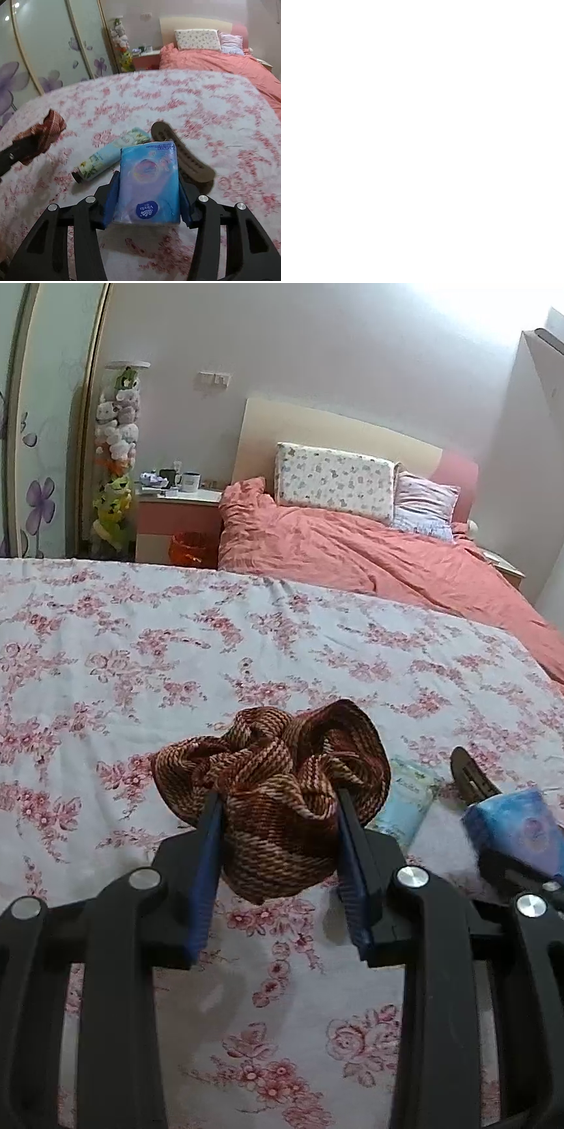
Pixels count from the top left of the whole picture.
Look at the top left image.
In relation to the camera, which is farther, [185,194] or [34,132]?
[34,132]

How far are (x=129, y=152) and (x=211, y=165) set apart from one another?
0.10 m

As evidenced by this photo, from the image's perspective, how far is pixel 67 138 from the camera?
0.748ft

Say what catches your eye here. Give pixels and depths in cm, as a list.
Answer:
- pale floral packet (113,153): 16.2 cm
- blue tissue pack (149,184): 9.8 cm

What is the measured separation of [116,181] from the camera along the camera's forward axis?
0.337 ft

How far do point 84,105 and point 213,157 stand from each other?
0.29m

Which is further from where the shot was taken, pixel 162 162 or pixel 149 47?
pixel 149 47

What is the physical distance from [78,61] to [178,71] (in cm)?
139.6

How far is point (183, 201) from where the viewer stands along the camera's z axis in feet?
0.26

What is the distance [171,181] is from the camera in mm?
94

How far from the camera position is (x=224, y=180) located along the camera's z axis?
125 mm

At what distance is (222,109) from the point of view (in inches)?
7.90

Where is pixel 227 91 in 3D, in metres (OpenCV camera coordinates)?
(0.191, -0.109, 0.237)

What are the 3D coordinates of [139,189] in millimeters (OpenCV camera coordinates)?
(-1, 37, 97)

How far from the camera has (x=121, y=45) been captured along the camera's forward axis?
65.32 inches

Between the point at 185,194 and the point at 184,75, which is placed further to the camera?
the point at 184,75

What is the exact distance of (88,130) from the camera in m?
0.23

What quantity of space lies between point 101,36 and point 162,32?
0.92m
